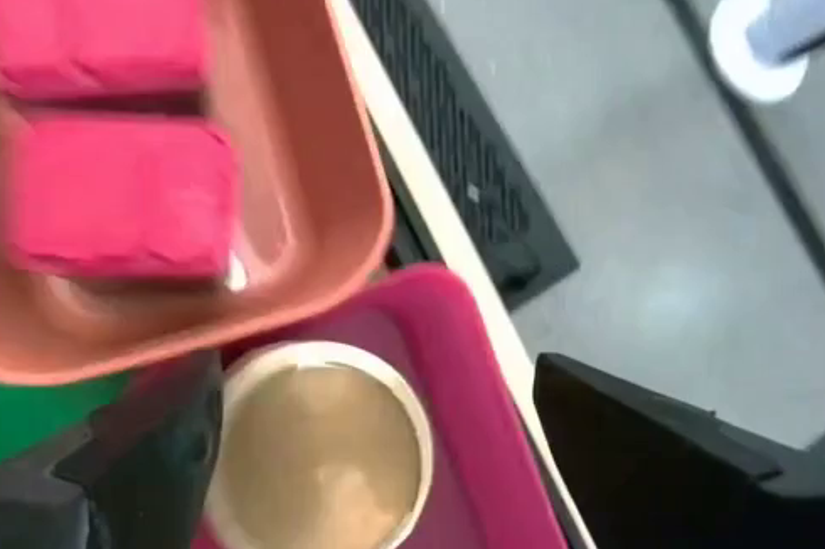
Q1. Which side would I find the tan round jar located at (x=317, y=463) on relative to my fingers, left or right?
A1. For the tan round jar located at (x=317, y=463), it's left.

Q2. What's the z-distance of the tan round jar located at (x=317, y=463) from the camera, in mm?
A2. The depth is 131 mm.

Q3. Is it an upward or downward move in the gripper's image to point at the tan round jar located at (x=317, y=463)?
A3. Should be down.

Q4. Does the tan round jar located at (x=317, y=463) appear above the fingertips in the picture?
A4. No.

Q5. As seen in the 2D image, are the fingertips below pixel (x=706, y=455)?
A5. No.

